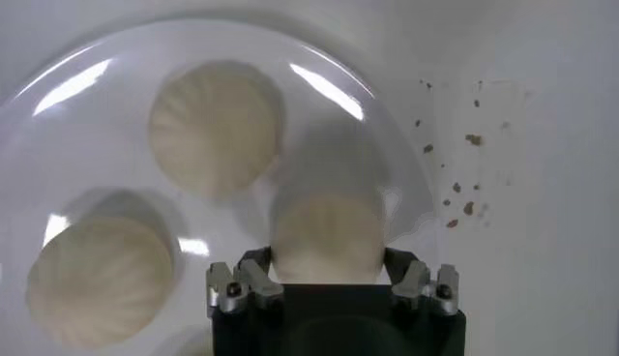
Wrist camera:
Input: Depth to the spot at pixel [54, 25], please. Round it.
Output: Roughly 21 centimeters.
Input: What distance separates the spot at pixel [43, 175] from the camera? Round it.
Output: Roughly 21 centimeters.
Input: Not the pixel distance, the real one: how far is the spot at pixel [136, 91] from the spot at pixel [372, 193]? Round it.
Output: Roughly 18 centimeters.
Input: please estimate depth for the spot at pixel [136, 91]
Round it.
Output: Roughly 21 centimeters.
